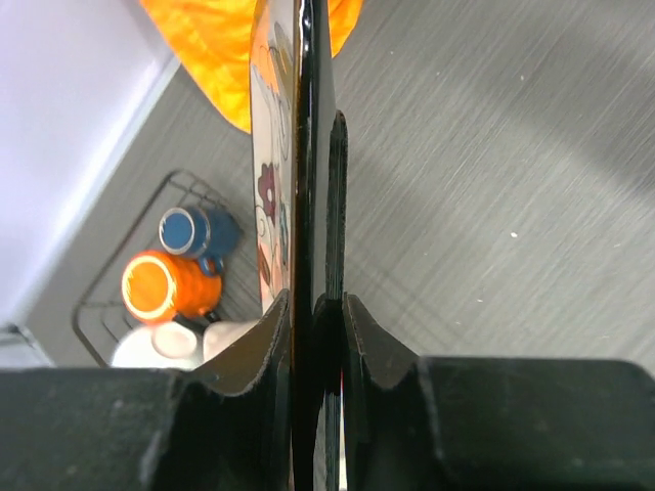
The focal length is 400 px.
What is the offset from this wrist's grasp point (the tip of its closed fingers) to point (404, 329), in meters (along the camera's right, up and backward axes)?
(0.092, -0.078, -0.320)

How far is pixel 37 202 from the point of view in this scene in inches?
23.49

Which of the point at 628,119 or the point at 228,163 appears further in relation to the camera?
the point at 228,163

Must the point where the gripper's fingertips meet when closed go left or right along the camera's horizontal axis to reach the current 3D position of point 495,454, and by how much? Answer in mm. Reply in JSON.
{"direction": "right", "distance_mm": 16}

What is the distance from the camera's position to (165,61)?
1.964 feet

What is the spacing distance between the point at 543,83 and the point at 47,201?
69.4 centimetres

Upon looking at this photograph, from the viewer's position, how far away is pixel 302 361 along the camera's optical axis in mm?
109

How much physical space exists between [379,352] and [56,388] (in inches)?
2.51

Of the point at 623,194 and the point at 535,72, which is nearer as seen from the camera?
the point at 623,194

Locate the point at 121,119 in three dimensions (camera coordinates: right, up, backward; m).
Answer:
(-0.317, 0.197, -0.610)

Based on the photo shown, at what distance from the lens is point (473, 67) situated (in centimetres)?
45.4

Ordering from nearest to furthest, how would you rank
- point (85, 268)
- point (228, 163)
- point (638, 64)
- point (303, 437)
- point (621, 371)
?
point (621, 371) < point (303, 437) < point (638, 64) < point (228, 163) < point (85, 268)

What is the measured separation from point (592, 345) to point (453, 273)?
6.05 inches

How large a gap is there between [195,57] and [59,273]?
1.387 feet

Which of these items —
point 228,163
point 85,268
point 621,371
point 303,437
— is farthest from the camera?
point 85,268

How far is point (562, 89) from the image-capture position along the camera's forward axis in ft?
1.389

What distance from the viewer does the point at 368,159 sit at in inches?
19.28

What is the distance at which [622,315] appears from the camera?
1.309 ft

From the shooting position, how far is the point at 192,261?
48.3 cm

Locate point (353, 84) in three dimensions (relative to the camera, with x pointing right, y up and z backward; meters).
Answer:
(0.031, 0.204, -0.500)

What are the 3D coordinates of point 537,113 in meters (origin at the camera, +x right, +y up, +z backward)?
(0.226, 0.146, -0.430)

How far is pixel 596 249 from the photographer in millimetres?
409

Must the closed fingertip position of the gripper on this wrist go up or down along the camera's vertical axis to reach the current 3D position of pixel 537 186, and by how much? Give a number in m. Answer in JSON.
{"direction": "up", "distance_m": 0.084}

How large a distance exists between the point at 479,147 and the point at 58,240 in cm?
65.7

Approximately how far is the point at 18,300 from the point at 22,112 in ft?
1.136

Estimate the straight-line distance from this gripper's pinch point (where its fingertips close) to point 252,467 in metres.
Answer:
0.091

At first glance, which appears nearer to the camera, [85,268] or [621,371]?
[621,371]
